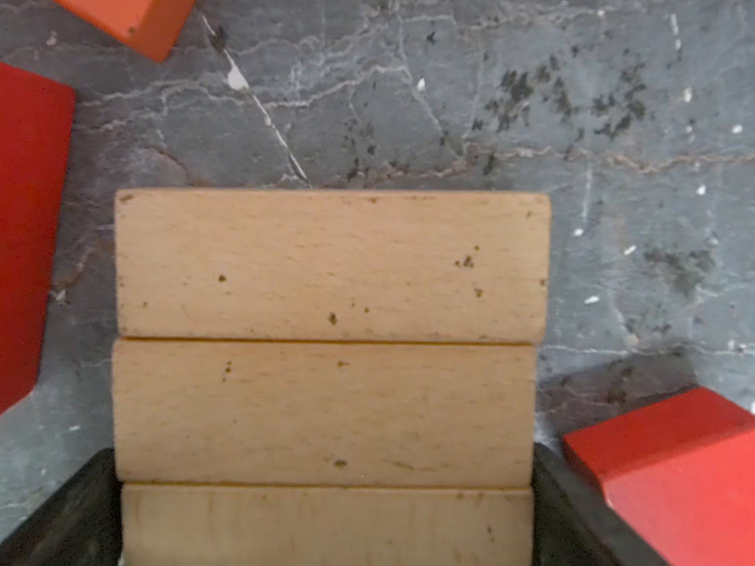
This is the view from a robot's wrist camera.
If a spotlight crossed the photo starting at the left edge, would it light the red cube located at (687,483) after or before lighting the centre?
after
Seen through the back of a slide of this image, which side holds the red cube located at (687,483), left or right?
left
